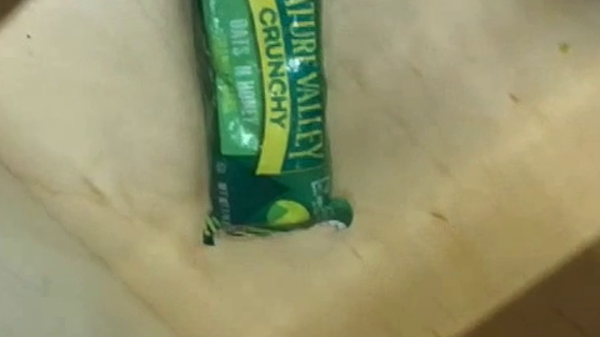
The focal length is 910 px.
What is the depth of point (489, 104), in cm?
31.2
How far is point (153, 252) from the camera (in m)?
0.33
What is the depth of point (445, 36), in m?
0.30
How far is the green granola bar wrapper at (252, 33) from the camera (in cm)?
27.7
